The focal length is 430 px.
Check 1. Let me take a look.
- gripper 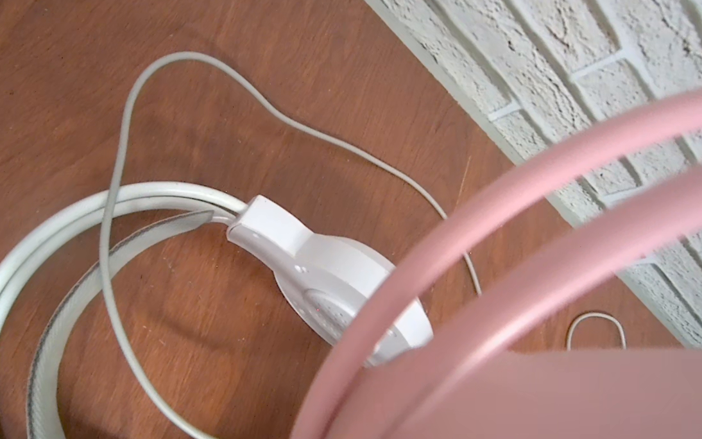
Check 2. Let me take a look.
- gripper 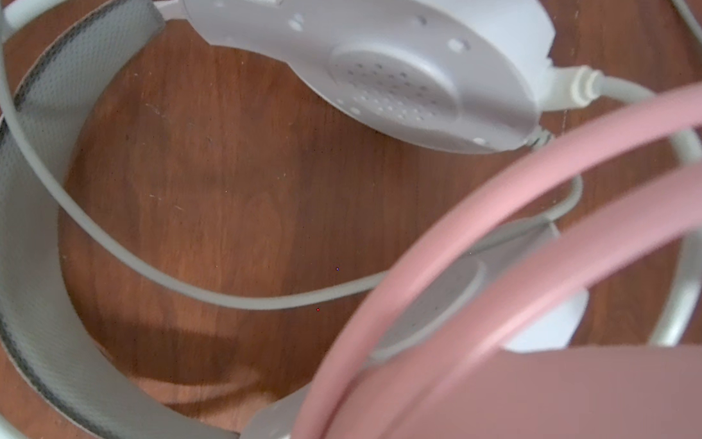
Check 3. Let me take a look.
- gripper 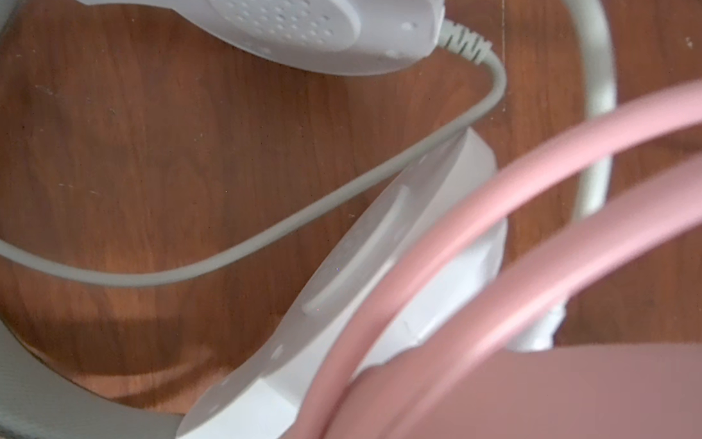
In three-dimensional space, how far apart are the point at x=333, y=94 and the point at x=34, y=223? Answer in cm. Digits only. 13.8
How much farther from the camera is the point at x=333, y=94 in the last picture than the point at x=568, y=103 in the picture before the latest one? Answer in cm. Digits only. 6.5
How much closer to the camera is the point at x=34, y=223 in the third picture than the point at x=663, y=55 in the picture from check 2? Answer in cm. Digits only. 10.6
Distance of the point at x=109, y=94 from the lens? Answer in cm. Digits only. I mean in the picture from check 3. 17.5
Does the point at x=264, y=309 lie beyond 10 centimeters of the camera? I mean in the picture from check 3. yes
